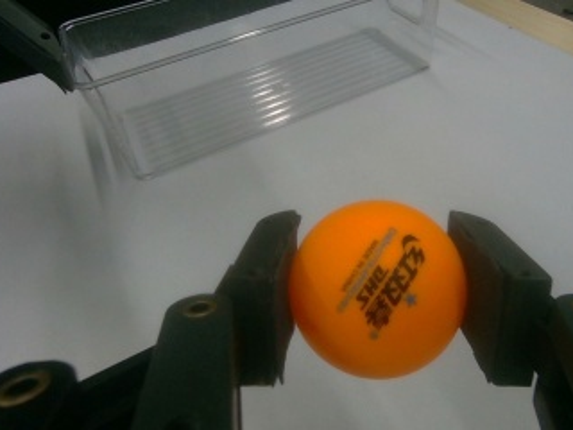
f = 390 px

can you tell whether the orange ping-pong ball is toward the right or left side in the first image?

Right.

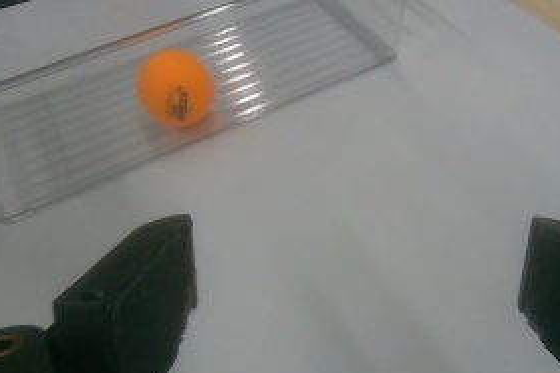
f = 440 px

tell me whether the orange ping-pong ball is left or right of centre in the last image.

Left.

